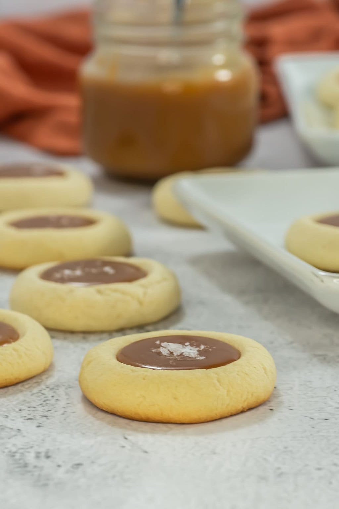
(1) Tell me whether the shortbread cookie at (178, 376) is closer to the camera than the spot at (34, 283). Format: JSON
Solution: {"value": true}
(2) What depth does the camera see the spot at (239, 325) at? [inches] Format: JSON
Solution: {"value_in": 13.5}
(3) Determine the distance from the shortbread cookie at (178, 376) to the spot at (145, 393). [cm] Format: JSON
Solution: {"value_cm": 0.9}
